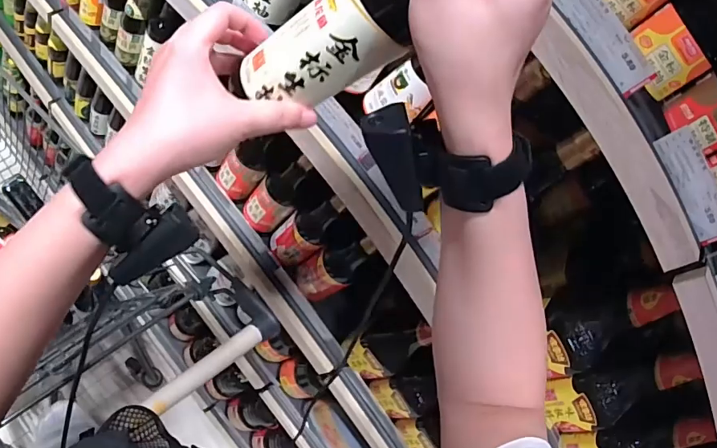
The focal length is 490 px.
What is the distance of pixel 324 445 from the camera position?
104.7 cm

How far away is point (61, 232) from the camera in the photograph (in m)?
0.262

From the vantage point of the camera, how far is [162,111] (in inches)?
11.42

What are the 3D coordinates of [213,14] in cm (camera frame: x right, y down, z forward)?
(-8.9, -14.7, 30.9)

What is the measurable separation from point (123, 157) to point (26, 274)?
0.096 metres

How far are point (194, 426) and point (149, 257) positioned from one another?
4.441ft

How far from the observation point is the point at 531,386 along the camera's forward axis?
334 mm

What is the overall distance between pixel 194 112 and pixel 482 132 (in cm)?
17.5

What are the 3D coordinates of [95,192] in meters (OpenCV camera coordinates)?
(-0.160, -0.024, 0.274)

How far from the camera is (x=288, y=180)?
0.723m

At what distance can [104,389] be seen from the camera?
52.62 inches

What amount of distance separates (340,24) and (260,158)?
473mm

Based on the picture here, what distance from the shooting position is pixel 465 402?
34.3 centimetres

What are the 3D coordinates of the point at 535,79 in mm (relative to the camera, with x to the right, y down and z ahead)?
(168, -134, 422)

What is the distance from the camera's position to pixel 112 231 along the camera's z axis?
28.3 centimetres

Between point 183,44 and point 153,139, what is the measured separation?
0.068 meters

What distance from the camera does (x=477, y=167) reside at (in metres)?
0.274
